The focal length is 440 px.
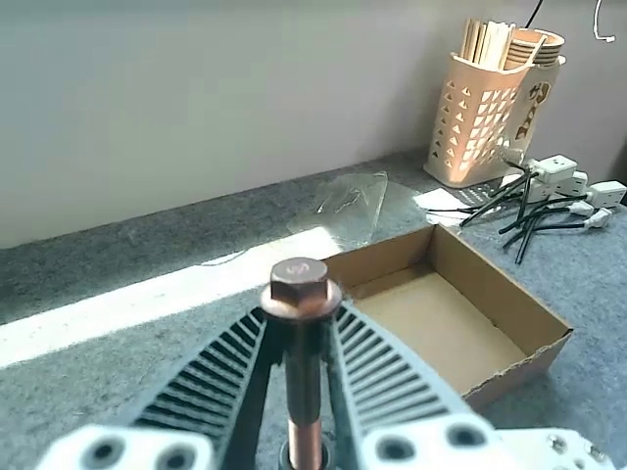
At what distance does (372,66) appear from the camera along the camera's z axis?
0.552 m

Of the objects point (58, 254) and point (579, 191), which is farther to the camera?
point (579, 191)

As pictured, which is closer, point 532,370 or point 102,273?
point 532,370

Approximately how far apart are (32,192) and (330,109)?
33.9 cm

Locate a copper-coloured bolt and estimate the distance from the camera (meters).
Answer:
(300, 284), 0.105 meters

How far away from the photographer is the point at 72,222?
45.9cm

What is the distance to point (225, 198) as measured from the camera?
21.16 inches

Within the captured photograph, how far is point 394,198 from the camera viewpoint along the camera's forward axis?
0.564 metres

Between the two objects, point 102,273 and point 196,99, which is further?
point 196,99

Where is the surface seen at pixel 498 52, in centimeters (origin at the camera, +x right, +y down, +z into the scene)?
(22.8, -22.4, 54.6)

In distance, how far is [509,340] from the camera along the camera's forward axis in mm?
384

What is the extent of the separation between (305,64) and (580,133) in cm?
63.9

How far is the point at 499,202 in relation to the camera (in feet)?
1.853

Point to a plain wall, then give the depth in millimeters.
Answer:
[196,88], 450 millimeters

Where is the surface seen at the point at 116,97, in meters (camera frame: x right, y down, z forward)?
(-0.184, -0.128, 0.415)

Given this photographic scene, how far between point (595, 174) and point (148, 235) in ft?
3.217

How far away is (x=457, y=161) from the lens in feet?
1.900

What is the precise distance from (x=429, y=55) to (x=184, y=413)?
604 millimetres

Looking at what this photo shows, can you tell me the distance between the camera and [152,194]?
48.9 centimetres
